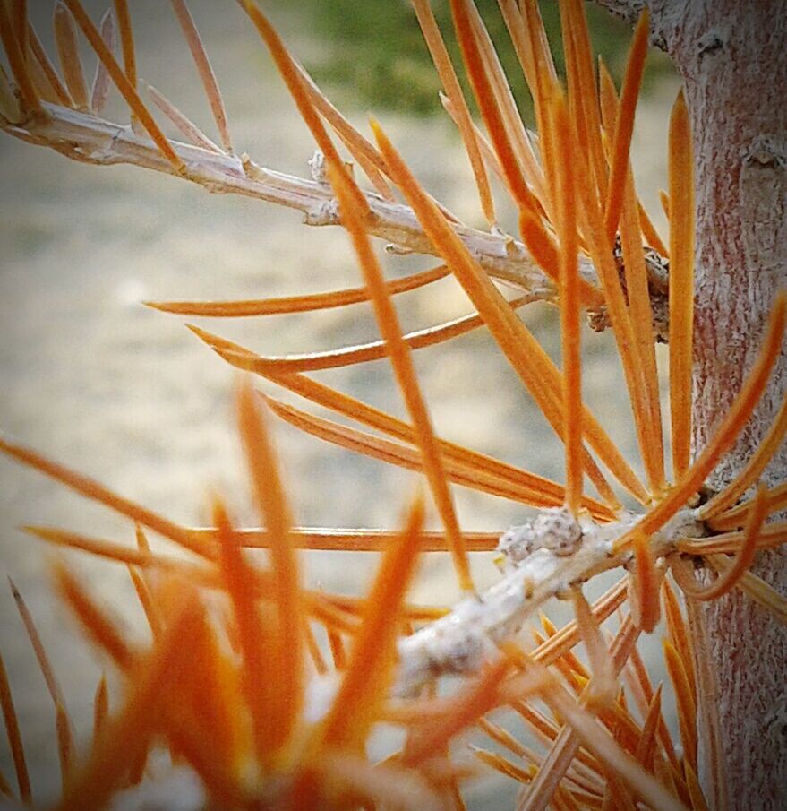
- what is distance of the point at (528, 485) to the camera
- roughly 10 centimetres
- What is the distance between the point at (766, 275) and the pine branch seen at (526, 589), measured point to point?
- roughly 4 centimetres
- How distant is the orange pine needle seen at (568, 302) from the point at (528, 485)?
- roughly 2 centimetres
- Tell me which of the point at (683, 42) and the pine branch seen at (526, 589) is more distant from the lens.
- the point at (683, 42)
